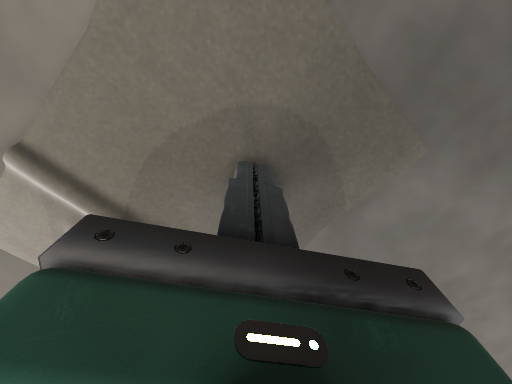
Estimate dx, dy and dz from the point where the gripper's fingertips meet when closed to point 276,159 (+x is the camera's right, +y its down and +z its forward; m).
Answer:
(0.019, -0.014, 0.000)

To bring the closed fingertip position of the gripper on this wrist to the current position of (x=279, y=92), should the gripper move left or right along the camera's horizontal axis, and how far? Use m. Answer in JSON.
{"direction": "right", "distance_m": 0.020}

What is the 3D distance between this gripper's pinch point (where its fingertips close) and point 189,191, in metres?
0.054

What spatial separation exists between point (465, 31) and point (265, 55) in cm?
13.1

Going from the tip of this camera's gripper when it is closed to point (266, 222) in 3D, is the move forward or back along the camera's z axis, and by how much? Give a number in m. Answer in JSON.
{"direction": "back", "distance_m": 0.075}

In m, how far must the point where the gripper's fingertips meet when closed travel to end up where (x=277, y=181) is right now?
0.022

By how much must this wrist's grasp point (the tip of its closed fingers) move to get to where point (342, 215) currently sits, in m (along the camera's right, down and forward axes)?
(0.081, 0.032, 0.033)

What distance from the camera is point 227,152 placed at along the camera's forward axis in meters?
0.180

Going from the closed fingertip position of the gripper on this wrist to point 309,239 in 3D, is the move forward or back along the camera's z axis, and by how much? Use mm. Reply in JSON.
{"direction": "forward", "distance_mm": 42}

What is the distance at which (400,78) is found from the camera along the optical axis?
169 mm

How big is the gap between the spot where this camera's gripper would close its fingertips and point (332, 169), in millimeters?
67

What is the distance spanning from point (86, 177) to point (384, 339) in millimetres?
221

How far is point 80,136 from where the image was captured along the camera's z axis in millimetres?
180

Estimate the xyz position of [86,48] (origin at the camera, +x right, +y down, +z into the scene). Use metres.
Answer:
(-0.109, -0.092, 0.155)

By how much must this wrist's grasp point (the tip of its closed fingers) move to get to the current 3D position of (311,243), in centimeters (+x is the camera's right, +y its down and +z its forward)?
(5.7, 6.0, 4.6)

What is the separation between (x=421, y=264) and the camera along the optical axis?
246 mm

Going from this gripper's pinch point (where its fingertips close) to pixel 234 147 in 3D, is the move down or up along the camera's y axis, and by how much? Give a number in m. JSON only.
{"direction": "up", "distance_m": 0.022}

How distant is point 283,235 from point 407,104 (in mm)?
149

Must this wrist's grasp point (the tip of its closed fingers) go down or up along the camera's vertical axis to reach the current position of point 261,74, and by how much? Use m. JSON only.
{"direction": "up", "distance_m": 0.069}

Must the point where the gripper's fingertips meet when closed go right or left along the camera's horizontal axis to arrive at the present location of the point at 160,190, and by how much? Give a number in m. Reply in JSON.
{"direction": "left", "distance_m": 0.076}
